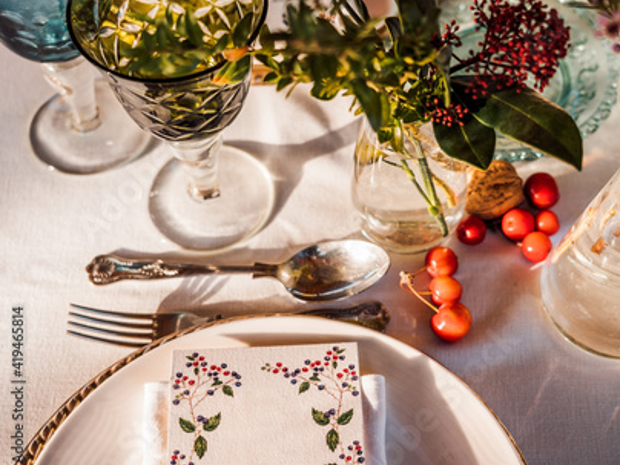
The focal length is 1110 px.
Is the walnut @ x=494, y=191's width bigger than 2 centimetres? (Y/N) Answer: Y
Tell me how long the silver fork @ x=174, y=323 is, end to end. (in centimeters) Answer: Around 18.1 centimetres long.
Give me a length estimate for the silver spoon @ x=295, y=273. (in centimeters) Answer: Maybe 17.4 centimetres.
